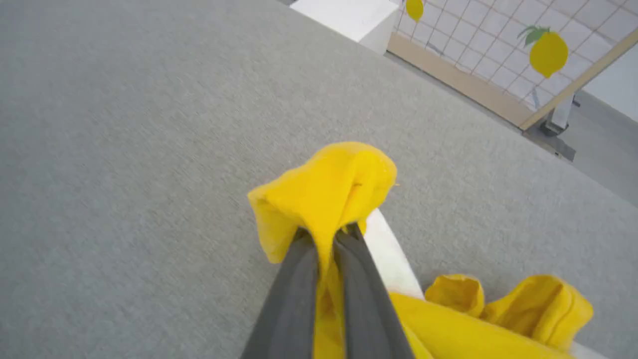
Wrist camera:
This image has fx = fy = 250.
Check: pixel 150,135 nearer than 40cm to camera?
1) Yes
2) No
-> 1
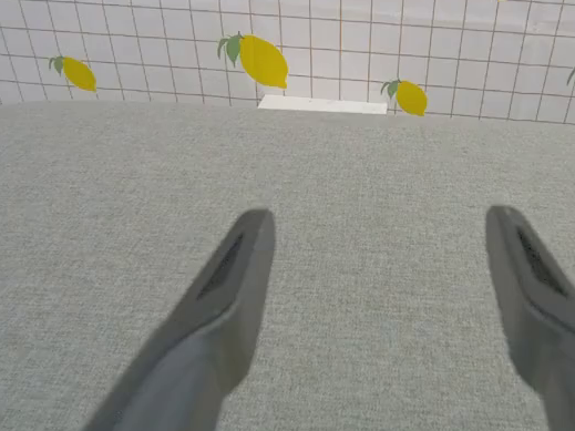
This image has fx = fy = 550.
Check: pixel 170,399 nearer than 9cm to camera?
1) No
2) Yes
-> 2
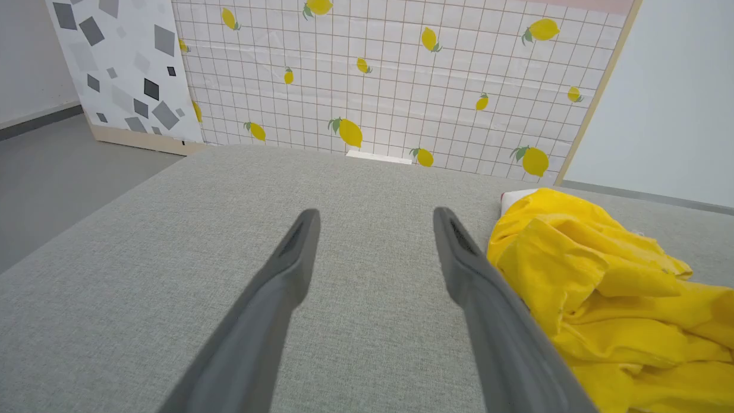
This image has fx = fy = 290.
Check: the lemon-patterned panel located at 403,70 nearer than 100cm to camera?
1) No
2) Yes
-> 2
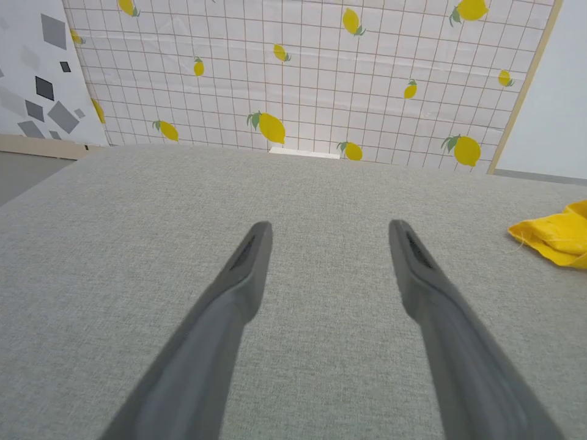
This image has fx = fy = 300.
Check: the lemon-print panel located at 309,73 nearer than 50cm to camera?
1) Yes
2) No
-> 2
